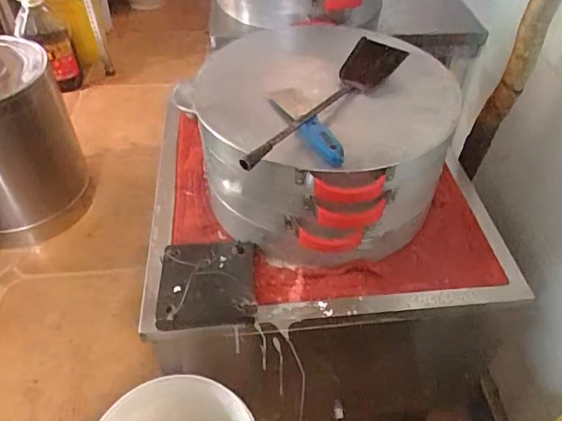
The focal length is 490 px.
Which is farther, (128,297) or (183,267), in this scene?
(128,297)

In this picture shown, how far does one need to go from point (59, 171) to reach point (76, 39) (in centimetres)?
102.1

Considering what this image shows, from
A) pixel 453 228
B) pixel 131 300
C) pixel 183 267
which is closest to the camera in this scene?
pixel 183 267

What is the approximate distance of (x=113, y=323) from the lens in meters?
1.598

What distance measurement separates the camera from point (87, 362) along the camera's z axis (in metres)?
1.493

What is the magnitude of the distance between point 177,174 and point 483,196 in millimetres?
716

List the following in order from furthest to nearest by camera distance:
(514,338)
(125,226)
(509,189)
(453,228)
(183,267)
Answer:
(125,226) > (514,338) > (509,189) > (453,228) > (183,267)

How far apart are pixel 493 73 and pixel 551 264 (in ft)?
1.911

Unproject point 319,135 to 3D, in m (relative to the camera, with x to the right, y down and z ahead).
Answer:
(0.058, -0.113, 0.731)

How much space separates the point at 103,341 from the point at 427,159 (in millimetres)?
1213

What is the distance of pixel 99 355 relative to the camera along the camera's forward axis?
4.942 feet

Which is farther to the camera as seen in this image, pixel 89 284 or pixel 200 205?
pixel 89 284

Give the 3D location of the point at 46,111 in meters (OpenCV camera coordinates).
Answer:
(-0.772, -0.328, 1.640)

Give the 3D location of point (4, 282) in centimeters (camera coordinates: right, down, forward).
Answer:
(-93.2, 24.0, 169.3)

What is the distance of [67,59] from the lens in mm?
2348

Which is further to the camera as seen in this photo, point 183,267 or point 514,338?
point 514,338

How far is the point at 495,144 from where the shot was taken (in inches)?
42.05

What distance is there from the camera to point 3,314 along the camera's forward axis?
1.617 meters

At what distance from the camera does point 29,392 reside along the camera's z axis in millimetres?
1420

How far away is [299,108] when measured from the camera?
818 millimetres

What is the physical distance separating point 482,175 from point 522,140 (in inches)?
4.93

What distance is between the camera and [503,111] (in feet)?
3.319

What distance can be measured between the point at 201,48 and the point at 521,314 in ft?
7.306
